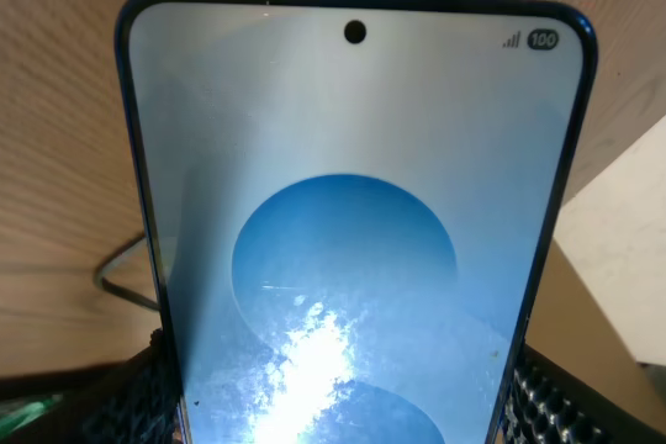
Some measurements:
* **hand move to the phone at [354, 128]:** 0.3 centimeters right; 5.6 centimeters up; 0.2 centimeters back
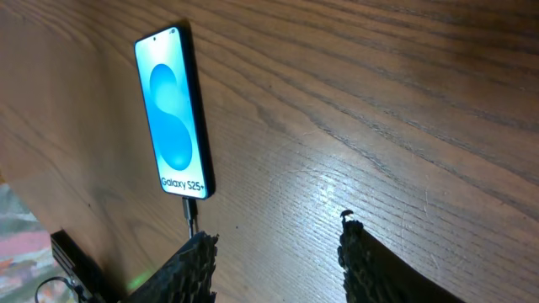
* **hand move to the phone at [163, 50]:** 9.3 centimeters left; 5.2 centimeters up; 18.4 centimeters forward
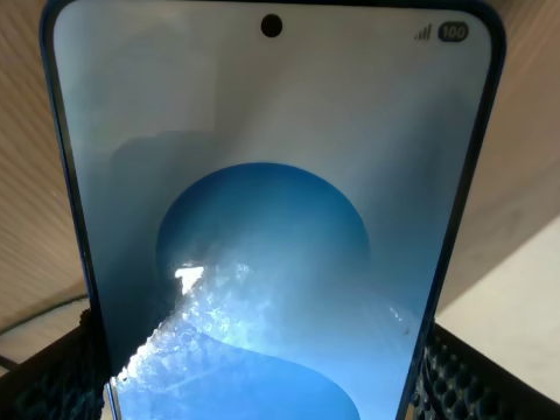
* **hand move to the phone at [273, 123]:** 0.3 centimeters right; 5.6 centimeters up; 0.2 centimeters back
